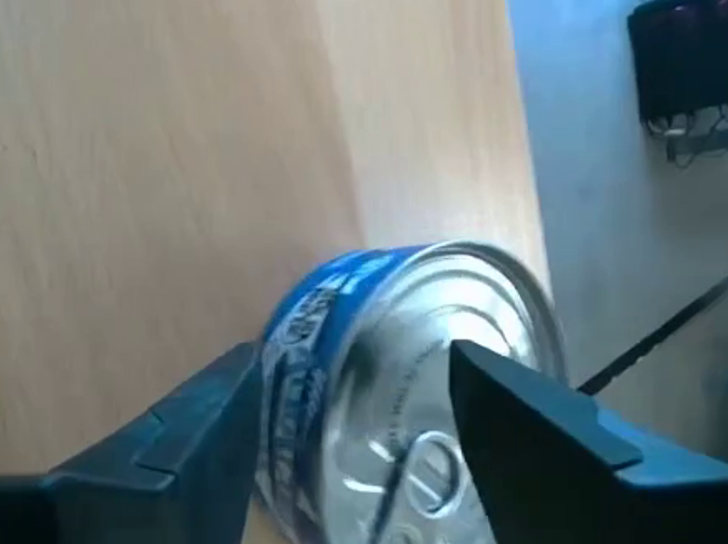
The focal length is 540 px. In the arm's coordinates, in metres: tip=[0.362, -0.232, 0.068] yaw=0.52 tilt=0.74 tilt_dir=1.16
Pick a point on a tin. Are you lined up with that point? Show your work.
Tin: pixel (365, 488)
Where the gripper would land if lowered vertically: (365, 362)
Offset right in the image ≈ -0.003 m
Offset up in the image ≈ -0.023 m
Image right, in the arm's axes = (cos(yaw), sin(yaw)) = (cos(0.52), sin(0.52)) = (0.868, 0.497)
Image up, in the arm's axes = (-sin(yaw), cos(yaw)) = (-0.497, 0.868)
Move = offset right × image right + offset up × image up = -0.003 × (0.868, 0.497) + (-0.023) × (-0.497, 0.868) = (0.009, -0.021) m
New position = tip + move = (0.362, -0.232) + (0.009, -0.021) = (0.371, -0.253) m
Distance to move = √(0.009² + (-0.021)²) = 0.023 m
Lined up (within 0.02 m)? 0.023 ≥ 0.02, so no
